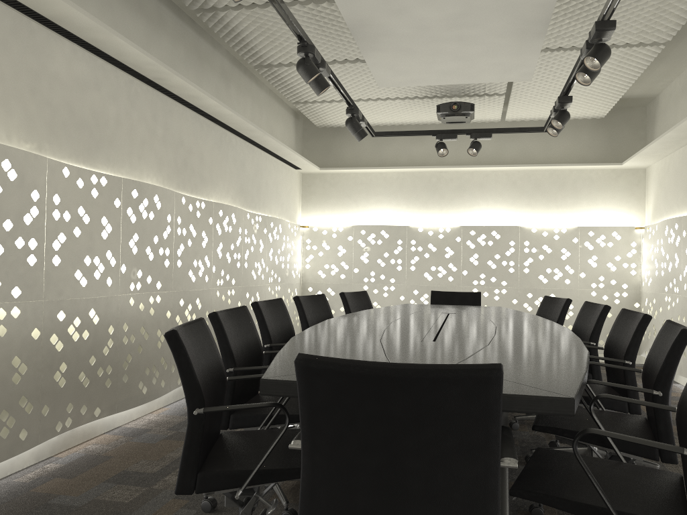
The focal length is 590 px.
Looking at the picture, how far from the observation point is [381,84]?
3950mm

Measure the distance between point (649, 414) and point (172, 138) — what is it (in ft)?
10.4

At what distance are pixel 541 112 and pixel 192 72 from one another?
345 centimetres

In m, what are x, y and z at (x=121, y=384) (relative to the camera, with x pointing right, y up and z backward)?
(-1.24, -0.71, -3.31)

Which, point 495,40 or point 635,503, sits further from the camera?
point 495,40

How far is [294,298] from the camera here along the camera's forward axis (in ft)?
11.9

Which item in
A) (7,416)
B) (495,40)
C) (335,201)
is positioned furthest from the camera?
(335,201)

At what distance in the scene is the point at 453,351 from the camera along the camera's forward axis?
201 cm

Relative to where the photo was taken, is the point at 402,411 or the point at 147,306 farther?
the point at 147,306

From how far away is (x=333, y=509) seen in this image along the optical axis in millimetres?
1228

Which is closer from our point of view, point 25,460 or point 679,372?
point 25,460

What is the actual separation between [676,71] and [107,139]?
4632 mm

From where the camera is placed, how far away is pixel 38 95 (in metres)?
2.73

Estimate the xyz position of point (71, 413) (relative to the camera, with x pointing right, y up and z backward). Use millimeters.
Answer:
(-1339, -767, -2927)

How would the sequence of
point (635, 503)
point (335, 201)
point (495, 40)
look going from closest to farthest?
point (635, 503), point (495, 40), point (335, 201)

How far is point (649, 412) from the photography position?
226cm

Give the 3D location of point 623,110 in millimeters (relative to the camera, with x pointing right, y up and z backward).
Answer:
(2929, 1540, -6222)

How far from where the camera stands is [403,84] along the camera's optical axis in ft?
12.9

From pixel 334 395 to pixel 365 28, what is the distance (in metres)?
2.33

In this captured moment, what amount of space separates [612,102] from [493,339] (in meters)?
3.95

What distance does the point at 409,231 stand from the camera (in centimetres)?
653

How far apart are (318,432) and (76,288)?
2089 millimetres

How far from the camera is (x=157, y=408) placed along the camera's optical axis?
12.5 ft
